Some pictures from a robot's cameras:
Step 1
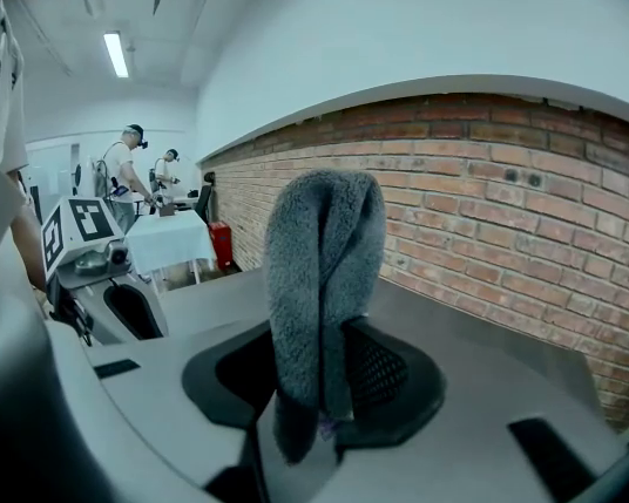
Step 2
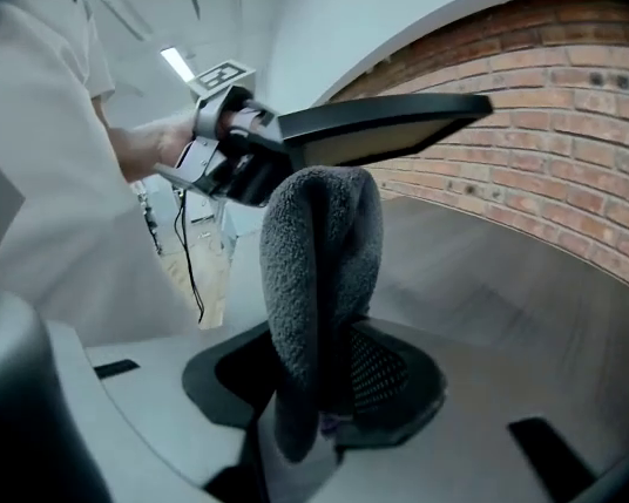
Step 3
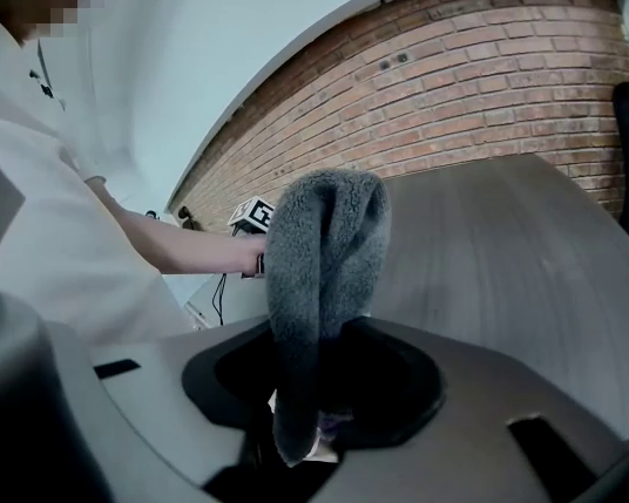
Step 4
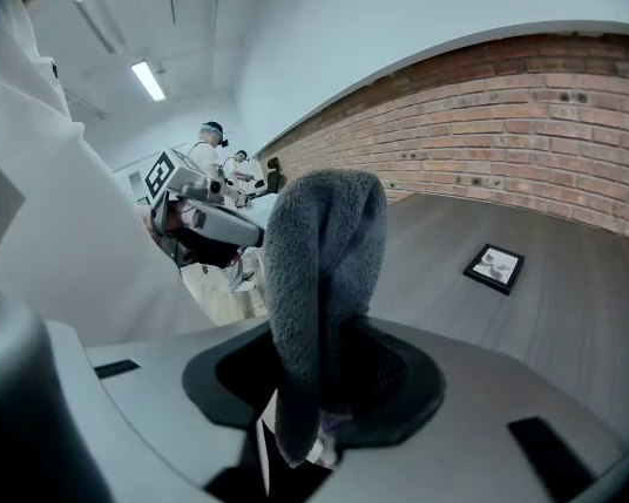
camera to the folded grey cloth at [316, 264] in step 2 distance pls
8.0 centimetres

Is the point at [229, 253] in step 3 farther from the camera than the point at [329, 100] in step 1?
no

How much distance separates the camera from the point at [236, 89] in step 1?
116.2 centimetres

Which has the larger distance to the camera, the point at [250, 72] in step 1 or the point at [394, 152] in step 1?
the point at [250, 72] in step 1

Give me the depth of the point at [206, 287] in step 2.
179.3 centimetres

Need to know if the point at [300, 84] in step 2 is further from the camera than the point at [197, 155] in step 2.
yes

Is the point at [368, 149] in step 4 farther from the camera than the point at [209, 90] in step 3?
yes

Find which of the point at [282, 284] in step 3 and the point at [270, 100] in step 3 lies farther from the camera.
the point at [270, 100] in step 3

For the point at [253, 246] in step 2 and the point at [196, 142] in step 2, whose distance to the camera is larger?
the point at [253, 246] in step 2

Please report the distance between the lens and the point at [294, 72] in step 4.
112.1 centimetres

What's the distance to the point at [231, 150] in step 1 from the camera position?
173.0 centimetres

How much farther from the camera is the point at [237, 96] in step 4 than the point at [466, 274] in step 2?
250.2 centimetres

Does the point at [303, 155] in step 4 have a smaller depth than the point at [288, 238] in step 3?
no

